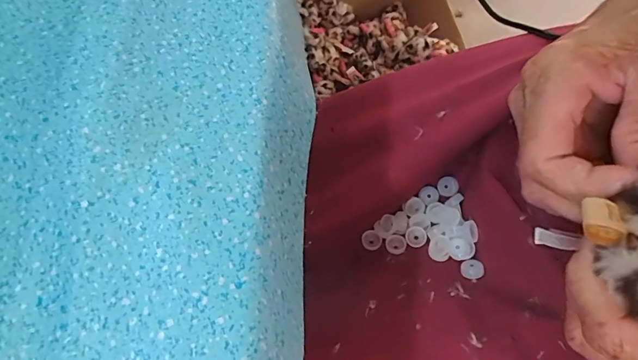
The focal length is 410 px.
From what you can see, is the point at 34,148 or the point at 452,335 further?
the point at 452,335

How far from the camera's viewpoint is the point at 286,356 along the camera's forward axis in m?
0.159

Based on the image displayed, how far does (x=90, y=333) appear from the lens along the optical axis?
5.78 inches

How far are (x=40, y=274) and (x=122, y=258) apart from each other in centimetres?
3.1

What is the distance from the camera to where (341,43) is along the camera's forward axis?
96.4cm

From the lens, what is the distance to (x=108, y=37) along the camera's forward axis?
0.630 ft

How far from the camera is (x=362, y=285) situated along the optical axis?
31.7 centimetres

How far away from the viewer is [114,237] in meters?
0.159

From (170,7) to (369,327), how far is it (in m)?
0.231

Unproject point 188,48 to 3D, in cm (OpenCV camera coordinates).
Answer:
(-6.1, -6.2, 19.5)

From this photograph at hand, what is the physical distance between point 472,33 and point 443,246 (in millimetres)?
1031

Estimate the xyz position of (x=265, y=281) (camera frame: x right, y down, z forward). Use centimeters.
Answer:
(-2.0, 3.9, 15.8)

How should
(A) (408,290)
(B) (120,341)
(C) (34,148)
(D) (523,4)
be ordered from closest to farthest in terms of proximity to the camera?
(B) (120,341) → (C) (34,148) → (A) (408,290) → (D) (523,4)

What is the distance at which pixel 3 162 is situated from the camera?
0.566 feet

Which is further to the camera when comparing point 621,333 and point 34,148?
point 34,148

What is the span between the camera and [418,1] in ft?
3.148

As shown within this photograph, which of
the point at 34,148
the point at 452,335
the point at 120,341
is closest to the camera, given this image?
the point at 120,341

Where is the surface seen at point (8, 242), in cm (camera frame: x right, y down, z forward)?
(-12.0, 2.4, 16.1)

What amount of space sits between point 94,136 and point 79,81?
0.030 metres

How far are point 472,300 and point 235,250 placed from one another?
20.1 cm

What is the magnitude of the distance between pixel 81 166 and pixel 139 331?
0.229ft

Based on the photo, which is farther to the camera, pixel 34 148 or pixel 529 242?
pixel 529 242

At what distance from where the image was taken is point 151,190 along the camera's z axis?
0.541 ft
